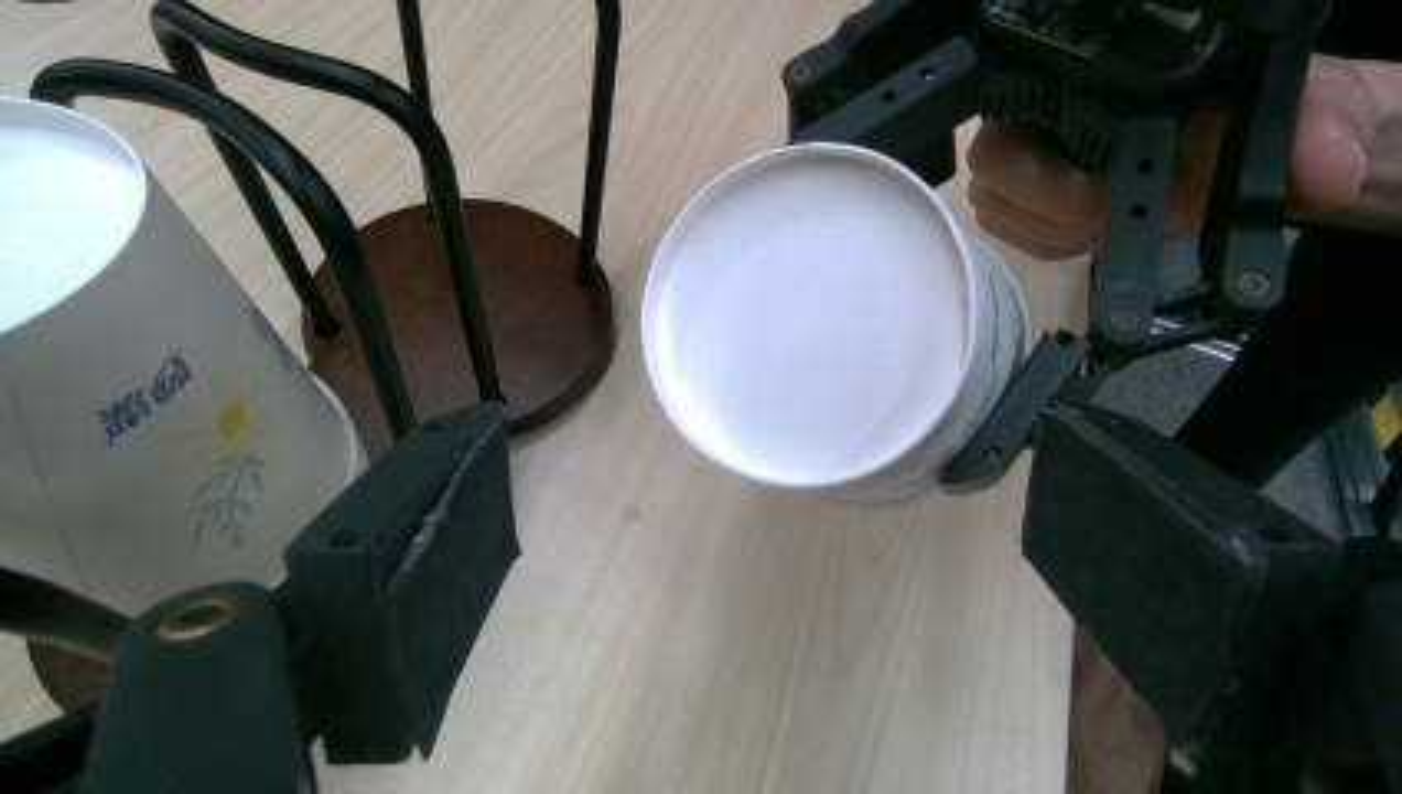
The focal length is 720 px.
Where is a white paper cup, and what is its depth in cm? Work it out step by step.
Pixel: (834, 306)
Edge pixels: (721, 462), (928, 187)
Apparent size = √((928 − 721)² + (462 − 187)²) = 344 px
Real size ≈ 5.1 cm
Depth = focal length × real size / apparent size = 720 × 5.1 / 344 = 10.7 cm
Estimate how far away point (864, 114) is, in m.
0.17
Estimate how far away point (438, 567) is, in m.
0.07
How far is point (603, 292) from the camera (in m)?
0.27
